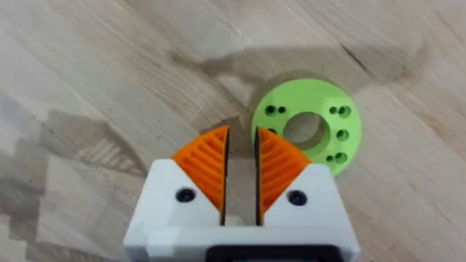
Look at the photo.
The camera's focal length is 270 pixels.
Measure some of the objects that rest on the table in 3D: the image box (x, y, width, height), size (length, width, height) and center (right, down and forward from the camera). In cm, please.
green plastic ring: [251, 79, 111, 98], [8.9, 6.5, 2.1], [6.5, -1.0, 22.7] cm

